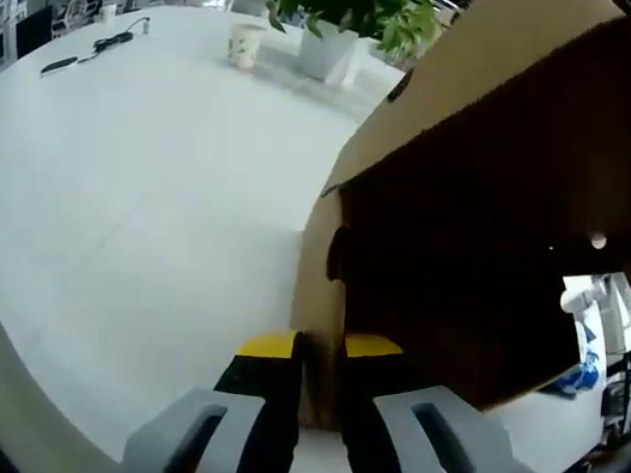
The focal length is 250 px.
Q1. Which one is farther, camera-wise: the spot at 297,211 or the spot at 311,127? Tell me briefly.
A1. Probably the spot at 311,127.

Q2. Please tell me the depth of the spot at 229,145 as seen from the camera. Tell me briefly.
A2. 25.5 centimeters.

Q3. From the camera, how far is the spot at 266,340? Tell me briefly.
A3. Roughly 10.1 centimeters from the viewpoint.

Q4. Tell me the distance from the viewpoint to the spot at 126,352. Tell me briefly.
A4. 11.9 centimeters from the camera.

